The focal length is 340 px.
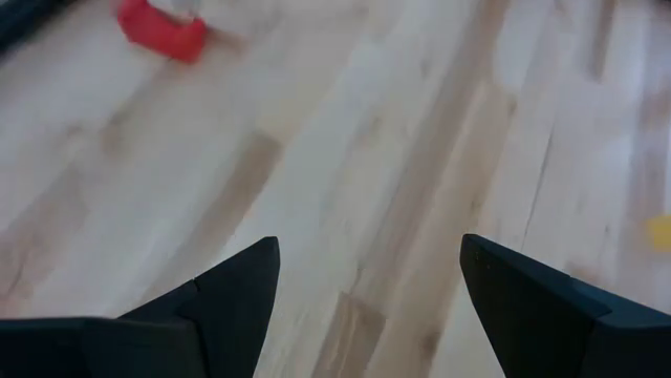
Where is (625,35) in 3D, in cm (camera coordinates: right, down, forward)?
(36.3, -19.9, 42.6)

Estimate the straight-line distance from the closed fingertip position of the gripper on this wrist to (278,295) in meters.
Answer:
0.15

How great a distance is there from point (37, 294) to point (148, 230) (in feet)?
0.24

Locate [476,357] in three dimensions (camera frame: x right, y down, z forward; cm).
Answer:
(10.4, 12.4, 25.5)

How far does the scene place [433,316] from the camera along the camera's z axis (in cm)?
26.0

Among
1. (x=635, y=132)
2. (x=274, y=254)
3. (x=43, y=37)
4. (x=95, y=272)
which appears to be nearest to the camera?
(x=274, y=254)

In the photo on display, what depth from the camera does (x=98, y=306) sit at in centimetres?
22.1

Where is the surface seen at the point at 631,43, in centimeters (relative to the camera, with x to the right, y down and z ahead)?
(36.8, -18.7, 42.3)

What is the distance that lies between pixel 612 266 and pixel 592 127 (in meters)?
0.15

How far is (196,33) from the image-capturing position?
282mm

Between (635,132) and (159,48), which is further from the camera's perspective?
(635,132)

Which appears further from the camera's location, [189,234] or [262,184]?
[262,184]

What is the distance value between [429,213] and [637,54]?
37.3cm

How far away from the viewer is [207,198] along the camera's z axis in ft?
0.84

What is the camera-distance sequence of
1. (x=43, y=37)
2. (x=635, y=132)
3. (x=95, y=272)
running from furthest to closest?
(x=635, y=132) → (x=43, y=37) → (x=95, y=272)

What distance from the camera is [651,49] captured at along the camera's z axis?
0.42 metres

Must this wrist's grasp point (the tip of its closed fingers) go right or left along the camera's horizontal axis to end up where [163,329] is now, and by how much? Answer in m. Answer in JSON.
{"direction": "left", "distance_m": 0.036}

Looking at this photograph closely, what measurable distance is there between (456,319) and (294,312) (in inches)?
4.94

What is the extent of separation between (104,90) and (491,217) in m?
0.34

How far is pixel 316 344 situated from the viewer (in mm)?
237

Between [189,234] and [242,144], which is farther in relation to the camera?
[242,144]

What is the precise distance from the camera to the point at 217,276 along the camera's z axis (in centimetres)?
7.6

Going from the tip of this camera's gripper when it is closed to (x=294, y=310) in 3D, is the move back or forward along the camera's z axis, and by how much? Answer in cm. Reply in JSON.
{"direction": "forward", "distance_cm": 13.3}

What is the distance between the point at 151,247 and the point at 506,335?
23.4 centimetres

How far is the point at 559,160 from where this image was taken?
0.34 m

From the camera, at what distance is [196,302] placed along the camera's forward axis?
0.06 metres

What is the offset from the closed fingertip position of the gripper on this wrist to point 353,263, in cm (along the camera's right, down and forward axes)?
(0.1, 3.5, 15.3)
